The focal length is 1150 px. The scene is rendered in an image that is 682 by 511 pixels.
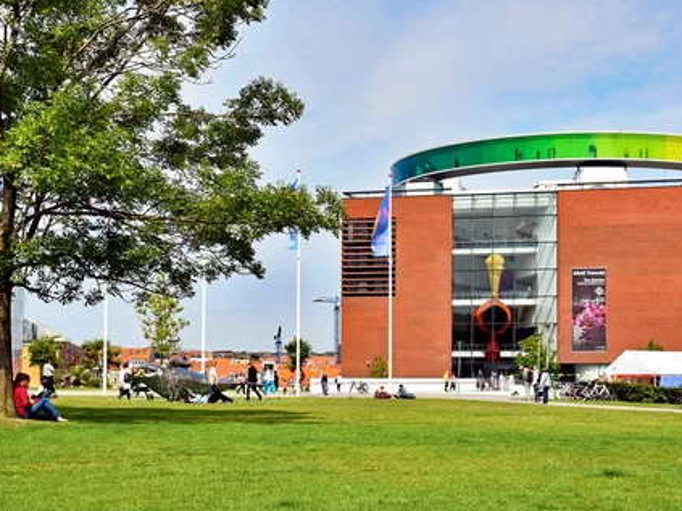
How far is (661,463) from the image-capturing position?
15850mm

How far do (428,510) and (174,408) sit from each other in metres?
26.8

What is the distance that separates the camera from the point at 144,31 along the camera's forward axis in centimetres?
2639

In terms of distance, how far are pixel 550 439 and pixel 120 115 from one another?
11.6m

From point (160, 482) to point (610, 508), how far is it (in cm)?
496

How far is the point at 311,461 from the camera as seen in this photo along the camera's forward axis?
15.6 meters

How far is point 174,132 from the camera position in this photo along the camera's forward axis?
89.7 feet

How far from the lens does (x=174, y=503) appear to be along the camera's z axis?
1106 cm

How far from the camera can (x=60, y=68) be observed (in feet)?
79.8

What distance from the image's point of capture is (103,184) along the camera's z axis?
939 inches

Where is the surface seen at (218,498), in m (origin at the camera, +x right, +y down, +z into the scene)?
(-1.21, 2.40, 11.42)

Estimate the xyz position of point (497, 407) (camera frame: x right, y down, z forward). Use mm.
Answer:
(5822, 5642, 42682)

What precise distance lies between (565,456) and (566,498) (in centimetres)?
534

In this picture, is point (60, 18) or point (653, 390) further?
point (653, 390)

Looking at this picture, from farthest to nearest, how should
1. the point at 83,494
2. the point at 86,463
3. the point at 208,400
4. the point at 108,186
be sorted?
the point at 208,400, the point at 108,186, the point at 86,463, the point at 83,494

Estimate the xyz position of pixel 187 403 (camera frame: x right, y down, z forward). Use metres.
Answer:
(-5.63, 5.45, 42.61)

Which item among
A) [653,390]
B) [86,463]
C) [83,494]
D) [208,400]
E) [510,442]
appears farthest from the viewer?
[653,390]

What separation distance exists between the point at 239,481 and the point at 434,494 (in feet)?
7.77

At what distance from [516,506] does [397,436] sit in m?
10.8

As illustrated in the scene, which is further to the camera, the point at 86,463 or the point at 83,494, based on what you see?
the point at 86,463

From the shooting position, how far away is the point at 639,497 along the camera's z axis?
11760 millimetres

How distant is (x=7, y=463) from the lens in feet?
48.9

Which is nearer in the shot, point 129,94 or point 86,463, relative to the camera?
point 86,463
